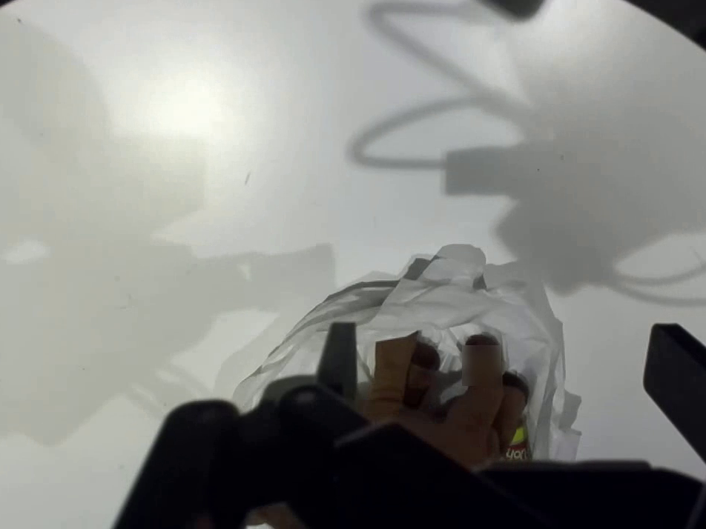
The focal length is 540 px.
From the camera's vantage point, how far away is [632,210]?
0.398 metres

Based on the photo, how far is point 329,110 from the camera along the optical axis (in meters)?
0.379

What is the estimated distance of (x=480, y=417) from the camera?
36.1cm

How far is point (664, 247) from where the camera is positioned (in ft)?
1.337

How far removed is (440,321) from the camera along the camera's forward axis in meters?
0.431

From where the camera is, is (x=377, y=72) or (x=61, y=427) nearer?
(x=377, y=72)

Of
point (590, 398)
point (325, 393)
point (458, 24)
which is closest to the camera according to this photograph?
point (325, 393)

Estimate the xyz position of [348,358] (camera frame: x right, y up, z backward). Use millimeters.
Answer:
(-1, -23, -135)

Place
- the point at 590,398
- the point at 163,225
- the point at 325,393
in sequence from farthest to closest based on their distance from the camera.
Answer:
the point at 590,398
the point at 163,225
the point at 325,393

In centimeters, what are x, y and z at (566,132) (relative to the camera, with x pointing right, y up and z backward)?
(15.3, 9.5, -37.9)

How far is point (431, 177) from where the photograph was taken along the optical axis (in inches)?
15.47

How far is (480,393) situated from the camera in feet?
1.248

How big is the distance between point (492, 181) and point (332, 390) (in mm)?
305

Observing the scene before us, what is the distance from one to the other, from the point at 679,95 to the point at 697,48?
32 mm

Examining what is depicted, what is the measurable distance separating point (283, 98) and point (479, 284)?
20.0cm

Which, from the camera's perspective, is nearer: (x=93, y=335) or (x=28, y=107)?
(x=28, y=107)

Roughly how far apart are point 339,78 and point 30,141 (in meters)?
0.212

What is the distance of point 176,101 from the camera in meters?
0.379

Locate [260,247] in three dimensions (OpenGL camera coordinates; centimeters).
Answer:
(-6.8, 1.3, -41.2)

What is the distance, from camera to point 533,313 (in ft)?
1.411

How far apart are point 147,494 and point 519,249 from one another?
36.3cm

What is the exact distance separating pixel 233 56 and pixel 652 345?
0.317m

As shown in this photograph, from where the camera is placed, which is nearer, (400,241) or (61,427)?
(400,241)
